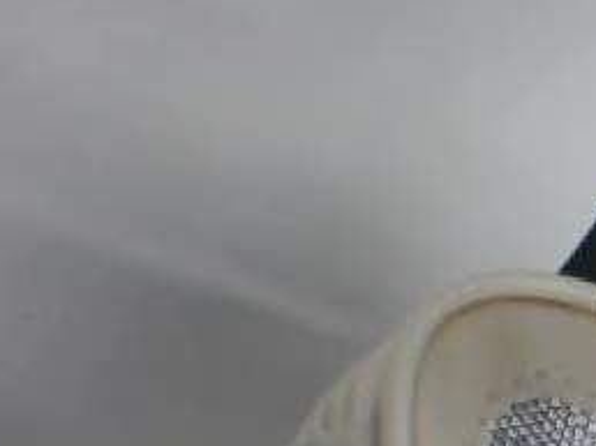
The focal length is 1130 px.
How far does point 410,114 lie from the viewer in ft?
1.007

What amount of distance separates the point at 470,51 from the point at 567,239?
0.061 meters

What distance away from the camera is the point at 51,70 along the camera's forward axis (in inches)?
11.27

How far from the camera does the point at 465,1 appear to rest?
32.8 centimetres

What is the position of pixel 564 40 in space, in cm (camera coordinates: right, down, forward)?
(7.8, -5.4, 33.1)

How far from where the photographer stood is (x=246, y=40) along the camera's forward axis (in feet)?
0.997

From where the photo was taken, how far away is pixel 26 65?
11.23 inches

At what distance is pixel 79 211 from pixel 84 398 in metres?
0.046

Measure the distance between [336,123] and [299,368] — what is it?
6.9 centimetres

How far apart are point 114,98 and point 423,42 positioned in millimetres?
89

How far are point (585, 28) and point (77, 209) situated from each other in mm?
160

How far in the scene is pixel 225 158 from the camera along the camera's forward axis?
0.944 ft

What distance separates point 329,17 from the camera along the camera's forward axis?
0.314 meters

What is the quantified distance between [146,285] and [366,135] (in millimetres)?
73

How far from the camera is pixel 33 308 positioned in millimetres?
260

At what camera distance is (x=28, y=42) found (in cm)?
28.8

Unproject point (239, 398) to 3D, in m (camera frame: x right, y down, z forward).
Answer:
(-0.014, 0.041, 0.263)

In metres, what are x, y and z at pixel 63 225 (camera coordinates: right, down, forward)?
(-0.055, 0.001, 0.270)
